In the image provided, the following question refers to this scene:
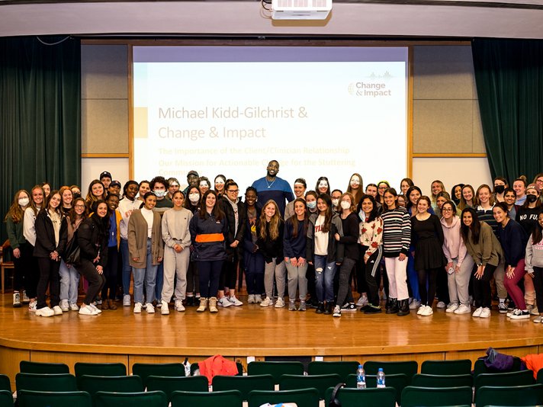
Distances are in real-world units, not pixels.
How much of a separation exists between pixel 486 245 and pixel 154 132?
5428 millimetres

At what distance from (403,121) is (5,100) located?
6218 mm

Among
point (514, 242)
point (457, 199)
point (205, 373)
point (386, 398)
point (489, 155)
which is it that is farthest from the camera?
point (489, 155)

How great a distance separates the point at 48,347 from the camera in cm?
636

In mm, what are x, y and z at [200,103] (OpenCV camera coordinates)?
(-1122, -1578, 10436)

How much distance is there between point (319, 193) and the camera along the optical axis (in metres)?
8.32

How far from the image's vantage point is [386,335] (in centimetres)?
667

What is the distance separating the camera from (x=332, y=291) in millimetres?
7746

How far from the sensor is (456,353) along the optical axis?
643 centimetres

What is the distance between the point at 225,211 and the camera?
7.98 m

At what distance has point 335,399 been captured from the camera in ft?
13.4

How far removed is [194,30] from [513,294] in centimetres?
550

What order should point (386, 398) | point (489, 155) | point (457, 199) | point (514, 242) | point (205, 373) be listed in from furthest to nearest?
point (489, 155), point (457, 199), point (514, 242), point (205, 373), point (386, 398)

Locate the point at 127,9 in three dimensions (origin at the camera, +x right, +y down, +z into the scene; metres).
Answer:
(-1.86, -2.51, 8.58)

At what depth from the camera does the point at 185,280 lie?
7834 millimetres

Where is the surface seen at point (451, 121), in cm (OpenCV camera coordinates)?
(291, -132, 1067)

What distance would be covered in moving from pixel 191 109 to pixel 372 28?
3053 mm

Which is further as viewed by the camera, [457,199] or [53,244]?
[457,199]

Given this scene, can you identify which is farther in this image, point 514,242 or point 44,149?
point 44,149

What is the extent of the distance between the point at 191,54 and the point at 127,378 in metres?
6.84

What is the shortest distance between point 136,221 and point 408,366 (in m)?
3.75

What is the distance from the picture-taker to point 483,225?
7.56 m

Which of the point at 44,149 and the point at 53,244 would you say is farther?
the point at 44,149
